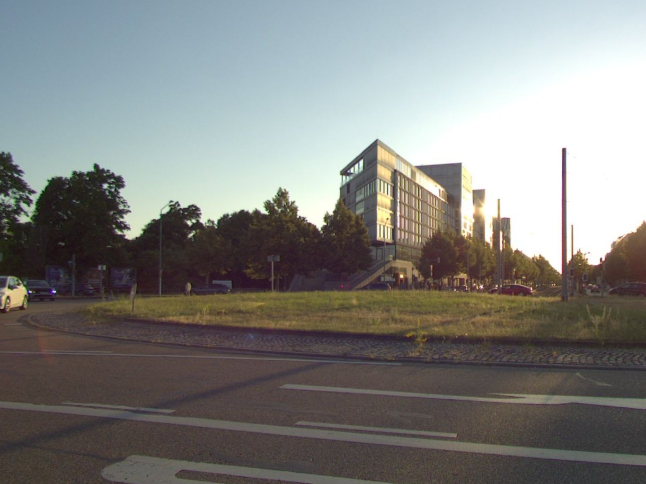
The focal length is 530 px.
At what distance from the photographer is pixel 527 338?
395 inches

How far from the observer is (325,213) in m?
72.8

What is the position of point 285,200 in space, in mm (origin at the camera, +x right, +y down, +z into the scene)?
(-4624, -5127, 69222)

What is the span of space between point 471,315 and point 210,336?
7.78m

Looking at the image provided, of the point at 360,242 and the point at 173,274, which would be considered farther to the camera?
the point at 173,274

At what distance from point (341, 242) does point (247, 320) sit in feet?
183

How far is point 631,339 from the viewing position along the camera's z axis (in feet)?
31.7

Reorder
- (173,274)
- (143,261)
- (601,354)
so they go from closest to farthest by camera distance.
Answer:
(601,354) < (143,261) < (173,274)

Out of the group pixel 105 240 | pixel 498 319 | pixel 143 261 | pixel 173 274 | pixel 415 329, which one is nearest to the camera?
pixel 415 329

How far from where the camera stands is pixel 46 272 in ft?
216

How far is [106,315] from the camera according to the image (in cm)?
1831

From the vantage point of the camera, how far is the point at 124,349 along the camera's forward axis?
10.7 meters

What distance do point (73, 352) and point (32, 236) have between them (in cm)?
6366

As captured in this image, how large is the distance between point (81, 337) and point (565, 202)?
25171mm

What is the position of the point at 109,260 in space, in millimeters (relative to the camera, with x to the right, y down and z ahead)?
(-27873, 2457, 73028)

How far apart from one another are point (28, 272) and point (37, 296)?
2771cm

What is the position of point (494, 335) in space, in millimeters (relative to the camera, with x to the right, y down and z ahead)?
(3475, 1841, 10341)

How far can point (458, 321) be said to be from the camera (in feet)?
46.8

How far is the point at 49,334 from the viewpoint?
13.9 meters

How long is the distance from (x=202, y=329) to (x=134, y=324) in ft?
9.64

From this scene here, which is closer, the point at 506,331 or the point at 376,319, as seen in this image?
the point at 506,331

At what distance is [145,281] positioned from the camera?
7593cm

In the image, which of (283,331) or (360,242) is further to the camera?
(360,242)
